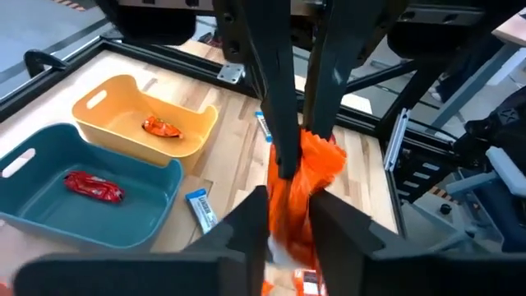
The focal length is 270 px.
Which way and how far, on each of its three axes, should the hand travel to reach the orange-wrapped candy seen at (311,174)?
right: 7 millimetres, up: 13 millimetres, back: 6 millimetres

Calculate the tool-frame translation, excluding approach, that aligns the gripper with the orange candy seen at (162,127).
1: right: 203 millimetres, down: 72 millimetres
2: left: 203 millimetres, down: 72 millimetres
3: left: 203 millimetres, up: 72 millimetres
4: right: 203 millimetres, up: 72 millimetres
2

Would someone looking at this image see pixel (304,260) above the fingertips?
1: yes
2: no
2

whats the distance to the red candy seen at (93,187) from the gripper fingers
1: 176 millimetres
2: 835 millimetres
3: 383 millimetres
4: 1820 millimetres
3

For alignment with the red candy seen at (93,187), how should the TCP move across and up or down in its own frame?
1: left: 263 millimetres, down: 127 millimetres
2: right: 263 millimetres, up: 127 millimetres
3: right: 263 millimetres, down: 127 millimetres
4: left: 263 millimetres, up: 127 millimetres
1

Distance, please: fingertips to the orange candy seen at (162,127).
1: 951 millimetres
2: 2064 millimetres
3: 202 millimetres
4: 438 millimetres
4

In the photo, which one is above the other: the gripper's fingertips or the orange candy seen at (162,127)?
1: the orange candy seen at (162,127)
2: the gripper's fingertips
1

